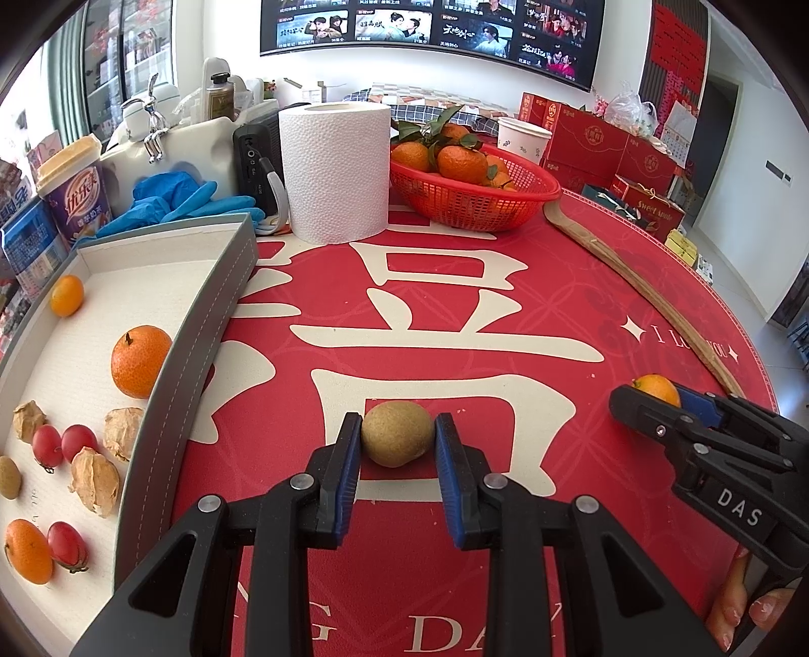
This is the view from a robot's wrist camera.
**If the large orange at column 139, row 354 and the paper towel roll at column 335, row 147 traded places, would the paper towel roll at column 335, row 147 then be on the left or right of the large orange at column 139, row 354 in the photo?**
Left.

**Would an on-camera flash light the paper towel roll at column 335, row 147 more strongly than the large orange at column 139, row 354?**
No.

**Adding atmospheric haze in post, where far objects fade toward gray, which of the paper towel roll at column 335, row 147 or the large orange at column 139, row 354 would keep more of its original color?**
The large orange.

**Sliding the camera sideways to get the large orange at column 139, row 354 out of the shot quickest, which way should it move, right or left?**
Right.

